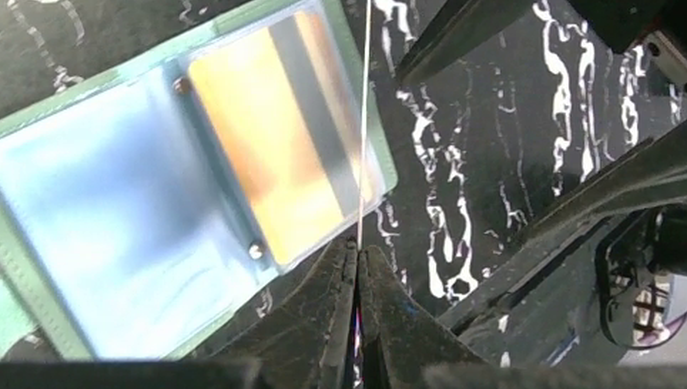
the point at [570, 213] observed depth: 19.1 cm.
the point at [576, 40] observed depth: 41.2 cm.
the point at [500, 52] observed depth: 35.4 cm.
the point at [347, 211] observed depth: 26.2 cm.
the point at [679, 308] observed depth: 60.1 cm.
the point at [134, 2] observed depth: 20.8 cm.
